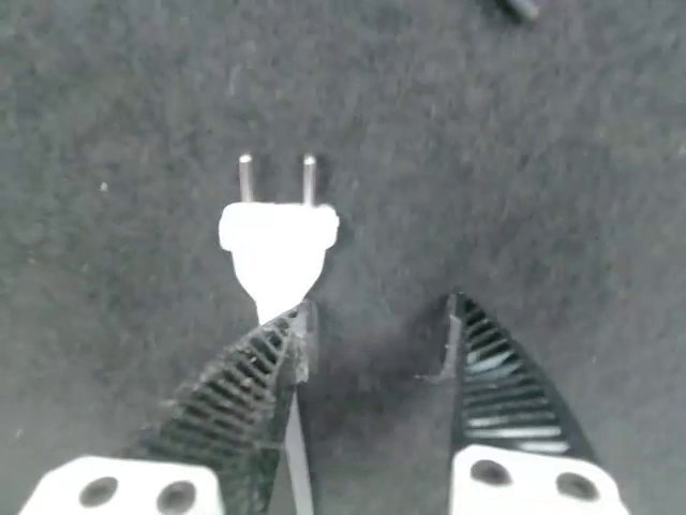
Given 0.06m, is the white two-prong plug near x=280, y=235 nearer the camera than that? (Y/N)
N
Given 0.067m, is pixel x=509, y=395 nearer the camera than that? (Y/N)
N
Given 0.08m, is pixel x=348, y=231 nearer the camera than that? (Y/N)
N
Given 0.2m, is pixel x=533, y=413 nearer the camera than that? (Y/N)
Y
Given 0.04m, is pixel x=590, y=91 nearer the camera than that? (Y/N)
N
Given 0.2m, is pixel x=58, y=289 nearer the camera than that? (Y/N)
Y
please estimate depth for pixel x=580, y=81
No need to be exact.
From the viewpoint of this photo, pixel x=580, y=81 is 0.10m away.
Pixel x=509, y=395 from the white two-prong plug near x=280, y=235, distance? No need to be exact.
The real-world distance between pixel x=509, y=395 and the white two-prong plug near x=280, y=235 is approximately 0.06m.
